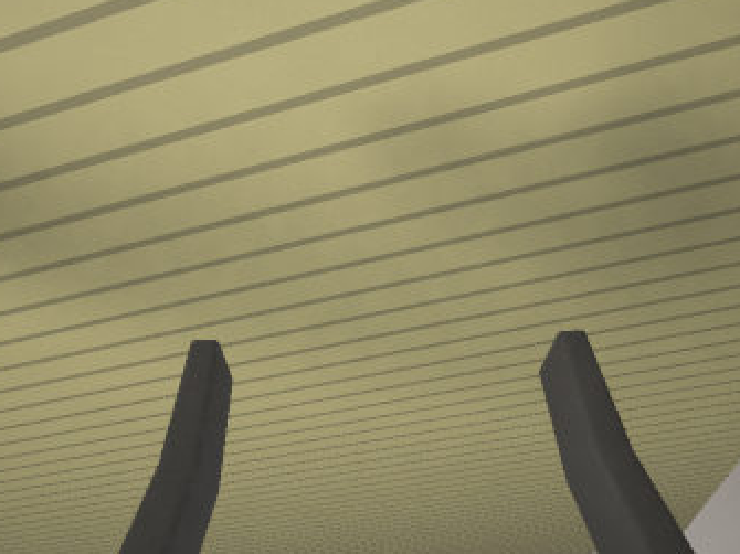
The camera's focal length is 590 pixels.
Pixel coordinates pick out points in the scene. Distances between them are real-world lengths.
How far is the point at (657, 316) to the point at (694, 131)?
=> Approx. 167 millimetres.
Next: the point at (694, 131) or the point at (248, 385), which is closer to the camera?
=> The point at (694, 131).
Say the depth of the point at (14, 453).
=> Approx. 496 millimetres.
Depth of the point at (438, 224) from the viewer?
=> Approx. 281 millimetres.
